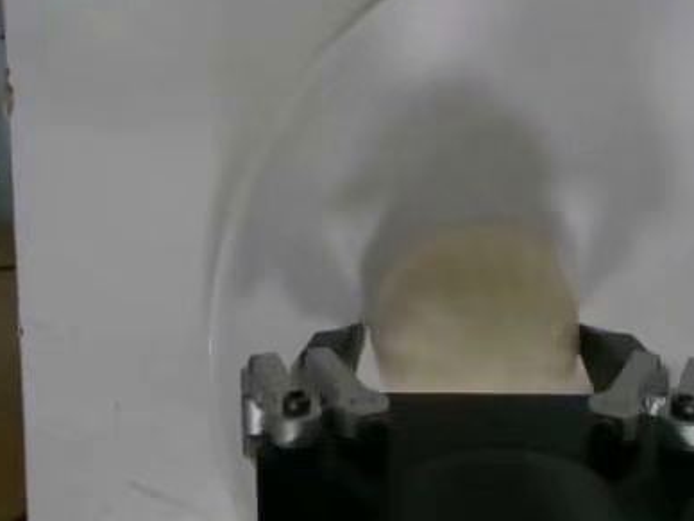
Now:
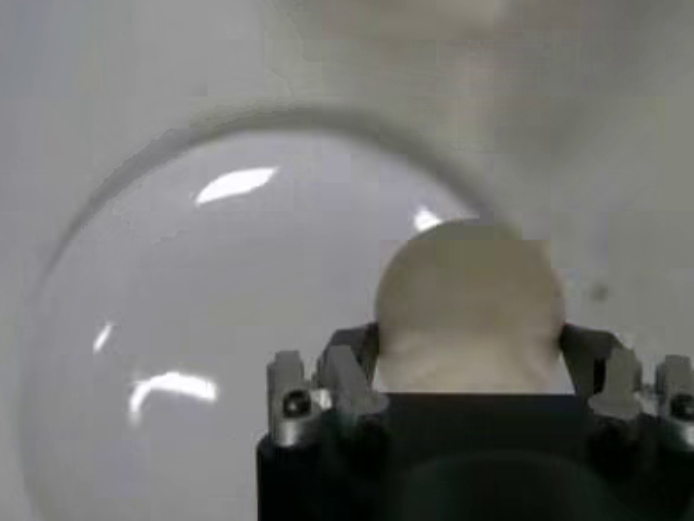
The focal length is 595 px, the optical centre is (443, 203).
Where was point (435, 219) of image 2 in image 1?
out of view
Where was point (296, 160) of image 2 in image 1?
out of view
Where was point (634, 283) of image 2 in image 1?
out of view
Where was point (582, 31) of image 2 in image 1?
out of view
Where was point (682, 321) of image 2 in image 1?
out of view
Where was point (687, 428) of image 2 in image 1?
on the gripper
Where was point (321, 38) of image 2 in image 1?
out of view
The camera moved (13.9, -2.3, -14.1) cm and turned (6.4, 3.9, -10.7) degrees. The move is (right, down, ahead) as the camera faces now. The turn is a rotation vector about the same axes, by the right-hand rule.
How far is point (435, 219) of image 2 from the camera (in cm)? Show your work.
In image 1: out of view, so can't triangulate
Depth ≈ 39.9 cm
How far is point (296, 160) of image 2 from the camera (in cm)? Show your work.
In image 1: out of view, so can't triangulate
Depth ≈ 38.4 cm
